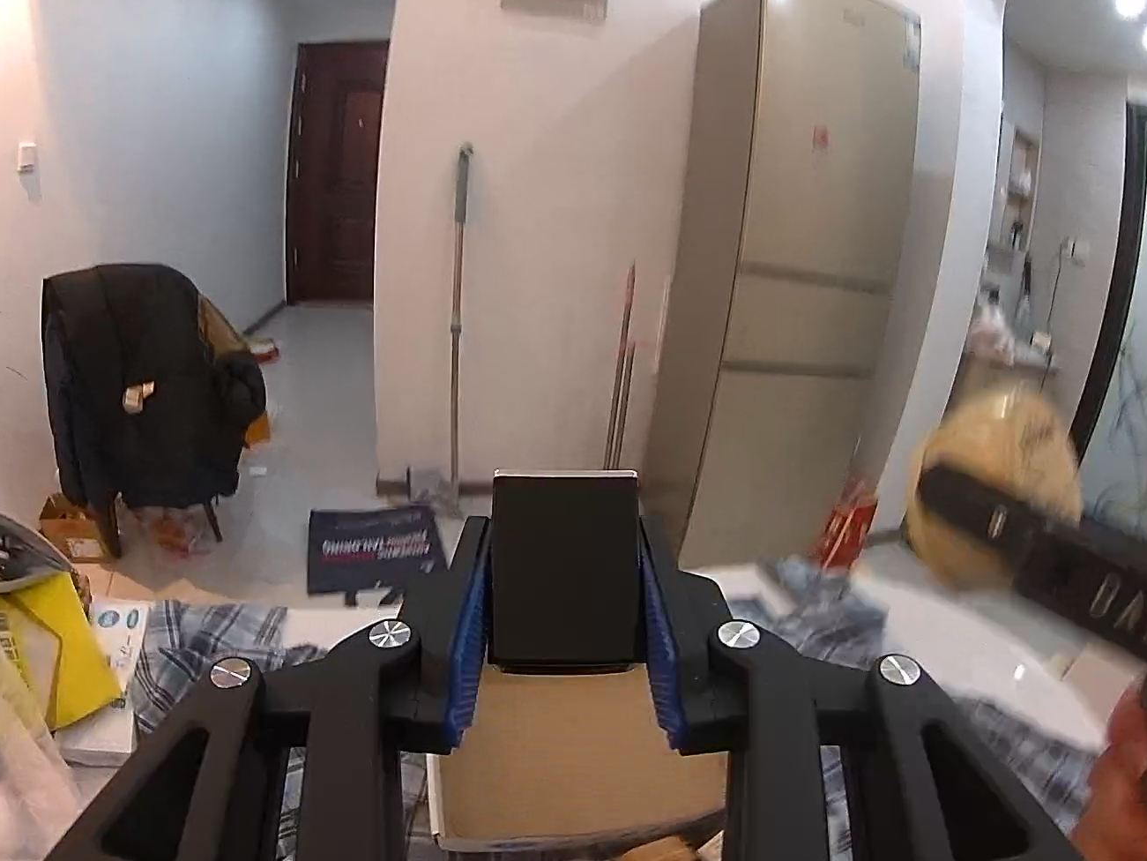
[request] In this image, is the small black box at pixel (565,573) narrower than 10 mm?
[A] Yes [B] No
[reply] [B] No
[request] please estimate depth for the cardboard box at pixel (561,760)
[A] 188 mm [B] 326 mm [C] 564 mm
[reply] [B] 326 mm
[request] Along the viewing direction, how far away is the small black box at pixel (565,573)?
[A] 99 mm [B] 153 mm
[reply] [A] 99 mm
